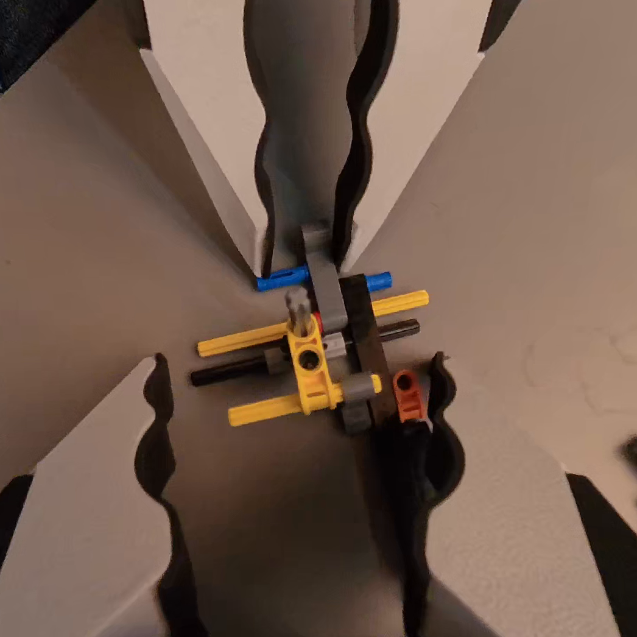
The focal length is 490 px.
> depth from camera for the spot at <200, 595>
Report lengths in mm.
The depth is 135 millimetres.
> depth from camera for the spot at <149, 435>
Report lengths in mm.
The depth is 95 millimetres.
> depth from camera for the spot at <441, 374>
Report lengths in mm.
The depth is 123 millimetres.
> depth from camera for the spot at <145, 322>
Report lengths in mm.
The depth is 155 millimetres.
